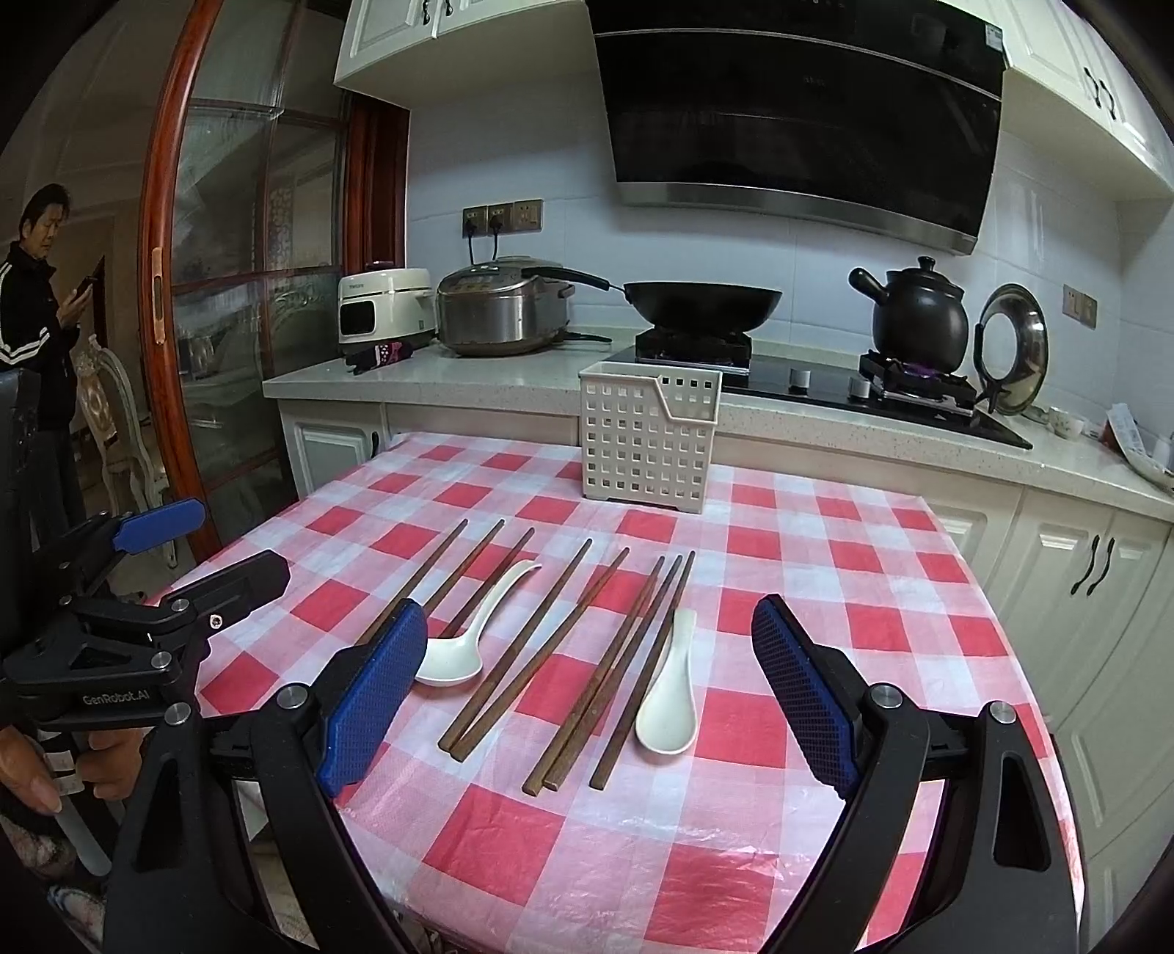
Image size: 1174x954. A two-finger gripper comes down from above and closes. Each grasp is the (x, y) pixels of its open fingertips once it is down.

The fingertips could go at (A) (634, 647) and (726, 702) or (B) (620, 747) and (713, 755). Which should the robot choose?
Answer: A

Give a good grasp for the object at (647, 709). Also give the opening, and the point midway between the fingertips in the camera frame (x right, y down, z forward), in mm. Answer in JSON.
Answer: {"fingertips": [[638, 679], [704, 683]], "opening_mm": 45, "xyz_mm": [53, 129, 275]}

